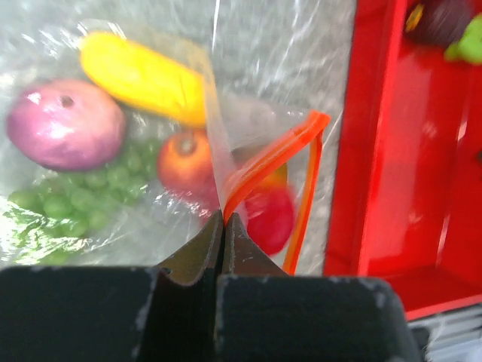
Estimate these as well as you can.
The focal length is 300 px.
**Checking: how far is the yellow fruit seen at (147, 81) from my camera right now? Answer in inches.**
Roughly 8.7 inches.

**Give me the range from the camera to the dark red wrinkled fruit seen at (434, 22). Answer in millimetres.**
About 350 millimetres.

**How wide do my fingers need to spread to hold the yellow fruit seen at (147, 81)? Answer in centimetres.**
Probably around 4.6 centimetres.

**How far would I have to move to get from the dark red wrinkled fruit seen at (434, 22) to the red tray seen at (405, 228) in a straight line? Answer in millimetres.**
My estimate is 288 millimetres.

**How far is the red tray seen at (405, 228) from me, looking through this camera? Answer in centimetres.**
It's roughly 46.1 centimetres from the lens.

